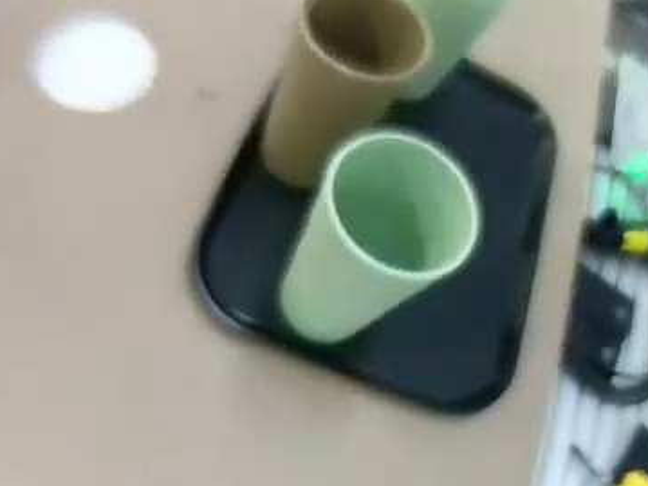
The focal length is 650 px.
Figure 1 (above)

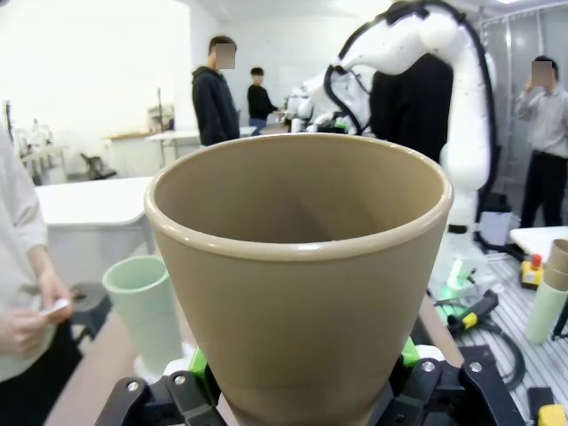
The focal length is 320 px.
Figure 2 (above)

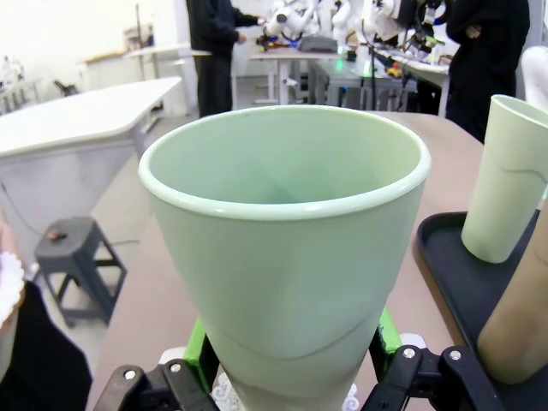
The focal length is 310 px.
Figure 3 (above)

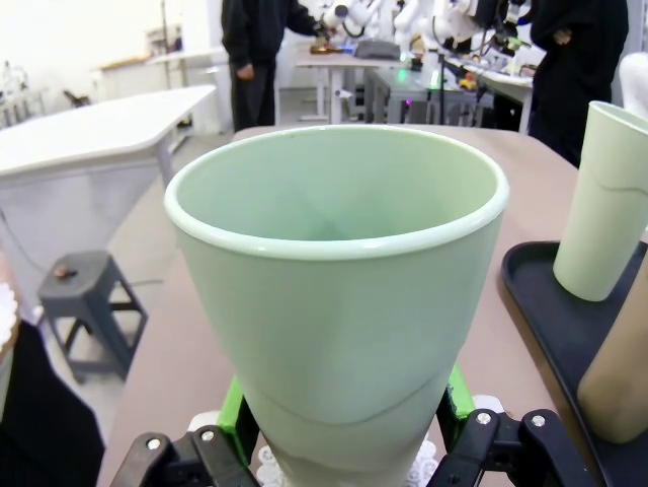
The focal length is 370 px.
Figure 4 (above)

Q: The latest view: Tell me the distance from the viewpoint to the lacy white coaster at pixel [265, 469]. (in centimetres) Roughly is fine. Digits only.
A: 17
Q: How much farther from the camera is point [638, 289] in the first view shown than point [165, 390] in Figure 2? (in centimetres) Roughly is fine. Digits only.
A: 67
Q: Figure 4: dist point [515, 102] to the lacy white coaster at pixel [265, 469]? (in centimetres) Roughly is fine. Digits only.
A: 251
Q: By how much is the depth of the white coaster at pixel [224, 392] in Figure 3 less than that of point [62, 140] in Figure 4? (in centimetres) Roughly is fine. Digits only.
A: 58
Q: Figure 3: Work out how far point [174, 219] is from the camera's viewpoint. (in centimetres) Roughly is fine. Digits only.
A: 6
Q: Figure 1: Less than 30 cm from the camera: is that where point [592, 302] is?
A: No
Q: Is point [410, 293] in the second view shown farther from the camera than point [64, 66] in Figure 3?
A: No
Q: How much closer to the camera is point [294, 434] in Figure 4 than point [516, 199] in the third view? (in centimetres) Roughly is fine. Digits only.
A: 13
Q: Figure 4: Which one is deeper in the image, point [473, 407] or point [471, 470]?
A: point [473, 407]
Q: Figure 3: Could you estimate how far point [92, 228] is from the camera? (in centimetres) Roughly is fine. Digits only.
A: 107
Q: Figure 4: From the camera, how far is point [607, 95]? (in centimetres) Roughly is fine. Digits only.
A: 87
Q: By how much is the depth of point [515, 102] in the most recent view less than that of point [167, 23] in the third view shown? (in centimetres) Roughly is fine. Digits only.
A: 71
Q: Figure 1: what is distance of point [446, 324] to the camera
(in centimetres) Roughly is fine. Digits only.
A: 50
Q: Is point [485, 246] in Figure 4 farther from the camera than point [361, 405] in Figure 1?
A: No
